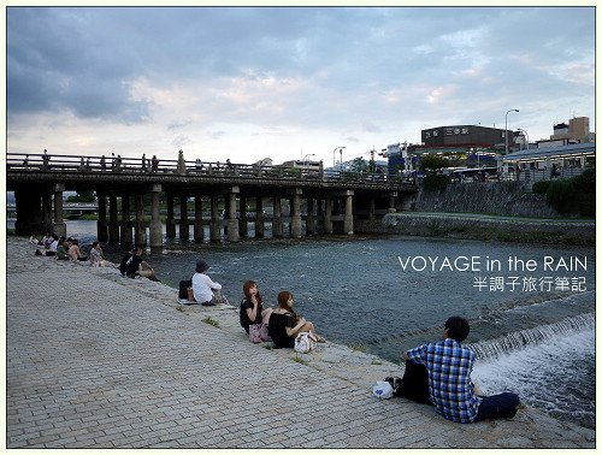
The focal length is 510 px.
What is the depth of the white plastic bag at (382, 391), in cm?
602.7
